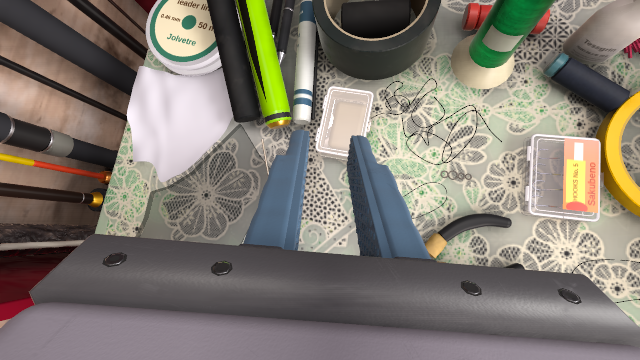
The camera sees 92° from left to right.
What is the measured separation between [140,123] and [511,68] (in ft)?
1.02

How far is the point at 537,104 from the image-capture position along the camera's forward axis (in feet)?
0.77

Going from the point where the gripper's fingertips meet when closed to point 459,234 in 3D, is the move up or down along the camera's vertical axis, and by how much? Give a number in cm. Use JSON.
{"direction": "down", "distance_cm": 6.0}

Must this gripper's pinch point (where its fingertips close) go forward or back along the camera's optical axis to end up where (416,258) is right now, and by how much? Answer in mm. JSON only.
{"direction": "back", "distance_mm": 112}

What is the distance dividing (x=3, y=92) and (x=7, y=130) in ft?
0.19

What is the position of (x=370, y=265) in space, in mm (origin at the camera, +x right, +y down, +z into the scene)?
(13, 21, 77)

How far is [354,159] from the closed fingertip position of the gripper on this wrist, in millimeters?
37

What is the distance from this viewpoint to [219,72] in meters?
0.28

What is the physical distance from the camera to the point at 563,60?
8.62 inches

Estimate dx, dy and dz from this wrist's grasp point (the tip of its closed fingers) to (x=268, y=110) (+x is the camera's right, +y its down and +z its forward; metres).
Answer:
(-0.045, -0.033, 0.032)

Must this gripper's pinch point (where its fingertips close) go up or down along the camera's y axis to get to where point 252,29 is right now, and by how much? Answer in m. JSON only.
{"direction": "up", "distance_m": 0.094}

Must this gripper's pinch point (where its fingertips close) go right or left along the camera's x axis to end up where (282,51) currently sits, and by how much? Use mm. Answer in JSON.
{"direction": "left", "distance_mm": 37}

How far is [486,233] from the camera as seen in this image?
22.5cm

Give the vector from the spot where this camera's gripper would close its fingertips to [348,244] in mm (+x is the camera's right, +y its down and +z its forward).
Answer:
(16, 69, 30)

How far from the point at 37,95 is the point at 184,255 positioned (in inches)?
17.85

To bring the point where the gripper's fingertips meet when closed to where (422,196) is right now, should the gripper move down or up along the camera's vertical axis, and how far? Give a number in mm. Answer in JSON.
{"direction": "down", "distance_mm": 33}

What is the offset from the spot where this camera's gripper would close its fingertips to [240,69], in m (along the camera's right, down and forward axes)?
(-0.068, -0.066, 0.035)

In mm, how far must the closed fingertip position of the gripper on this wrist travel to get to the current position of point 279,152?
63

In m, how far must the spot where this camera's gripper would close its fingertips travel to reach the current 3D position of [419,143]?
0.08

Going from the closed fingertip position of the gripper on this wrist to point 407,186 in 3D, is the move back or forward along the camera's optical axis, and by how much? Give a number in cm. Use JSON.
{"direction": "forward", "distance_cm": 3.0}
